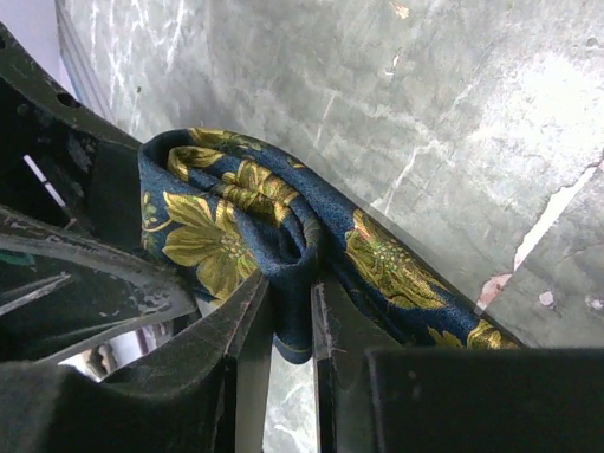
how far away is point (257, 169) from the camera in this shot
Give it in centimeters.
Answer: 16 cm
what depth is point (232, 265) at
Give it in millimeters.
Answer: 151 mm
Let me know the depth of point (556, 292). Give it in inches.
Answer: 4 in
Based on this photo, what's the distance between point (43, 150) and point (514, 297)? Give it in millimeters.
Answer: 175 mm
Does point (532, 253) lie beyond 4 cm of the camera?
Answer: Yes
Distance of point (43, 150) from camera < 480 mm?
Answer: Yes
